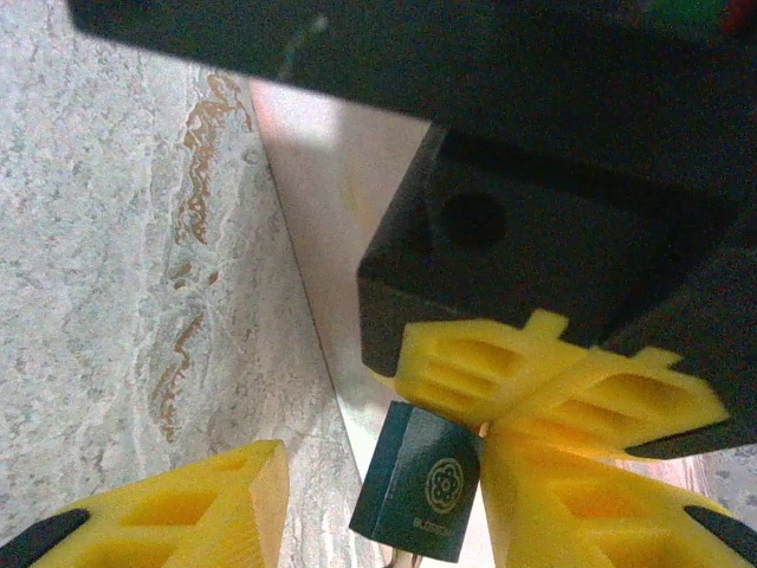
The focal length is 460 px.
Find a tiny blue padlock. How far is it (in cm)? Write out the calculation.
Location: (420, 479)
Opposite edges: (369, 465), (474, 500)
Span in the image = sqrt((474 - 369)^2 + (500 - 465)^2) = 111 px
Real span: about 2.2 cm
Distance from the camera = focal length * real span / span in the image = 460 * 2.2 / 111 = 9.1 cm
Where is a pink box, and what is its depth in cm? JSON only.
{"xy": [334, 237], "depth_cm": 18.0}
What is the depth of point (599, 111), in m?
0.029
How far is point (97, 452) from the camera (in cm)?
10.0
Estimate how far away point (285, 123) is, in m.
0.174
